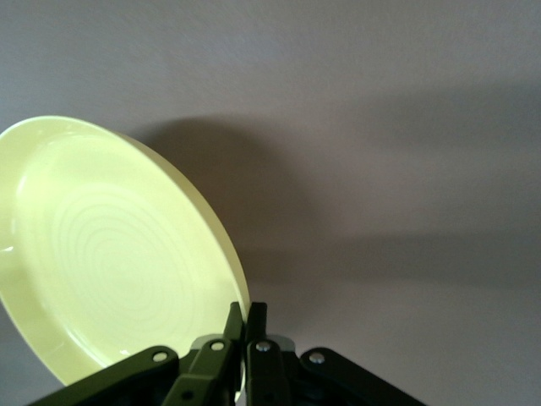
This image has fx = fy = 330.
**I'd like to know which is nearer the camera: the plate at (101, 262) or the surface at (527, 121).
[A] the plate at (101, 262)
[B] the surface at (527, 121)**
B

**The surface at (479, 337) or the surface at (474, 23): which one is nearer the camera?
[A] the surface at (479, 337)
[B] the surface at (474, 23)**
B

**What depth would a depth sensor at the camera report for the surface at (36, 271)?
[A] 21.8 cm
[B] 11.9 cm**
A

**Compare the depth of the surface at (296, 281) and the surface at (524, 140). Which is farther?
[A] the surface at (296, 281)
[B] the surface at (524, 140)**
A

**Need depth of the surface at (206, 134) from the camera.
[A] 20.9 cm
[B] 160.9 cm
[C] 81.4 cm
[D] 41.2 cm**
A

